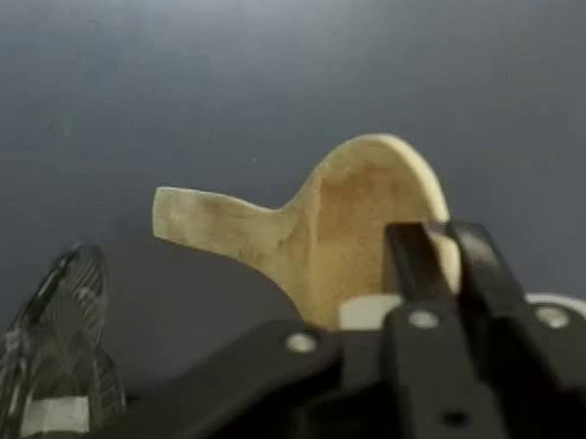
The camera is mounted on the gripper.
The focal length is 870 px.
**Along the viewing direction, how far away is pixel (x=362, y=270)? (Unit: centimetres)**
20.3 cm

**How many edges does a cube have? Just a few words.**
12 edges

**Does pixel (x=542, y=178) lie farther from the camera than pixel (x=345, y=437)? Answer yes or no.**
yes

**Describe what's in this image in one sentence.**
A black gripper holds the edge of a light wooden spoon-like utensil above a plain dark grey surface, with a shiny black ridged object at the lower left.

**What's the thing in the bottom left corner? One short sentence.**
It's a shiny black ridged object with a pale patch near the bottom, but I can't tell exactly what it is.

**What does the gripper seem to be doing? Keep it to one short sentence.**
It seems to be grasping or handling a wooden utensil by its wide end.

